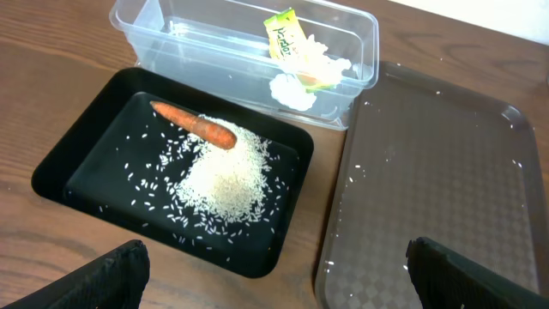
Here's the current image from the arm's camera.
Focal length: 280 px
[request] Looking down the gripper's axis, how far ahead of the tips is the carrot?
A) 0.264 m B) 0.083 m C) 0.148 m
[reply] A
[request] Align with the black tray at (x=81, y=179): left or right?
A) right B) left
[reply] B
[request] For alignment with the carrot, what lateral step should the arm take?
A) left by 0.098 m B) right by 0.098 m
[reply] A
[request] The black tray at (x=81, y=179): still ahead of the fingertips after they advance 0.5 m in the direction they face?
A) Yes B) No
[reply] B
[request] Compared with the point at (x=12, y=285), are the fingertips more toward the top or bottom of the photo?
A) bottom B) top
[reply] B
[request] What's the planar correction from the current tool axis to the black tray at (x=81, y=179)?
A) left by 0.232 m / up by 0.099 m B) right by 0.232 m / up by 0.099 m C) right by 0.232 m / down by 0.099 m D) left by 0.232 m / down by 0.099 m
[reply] D
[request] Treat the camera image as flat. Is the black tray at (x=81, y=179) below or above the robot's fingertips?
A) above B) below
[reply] A
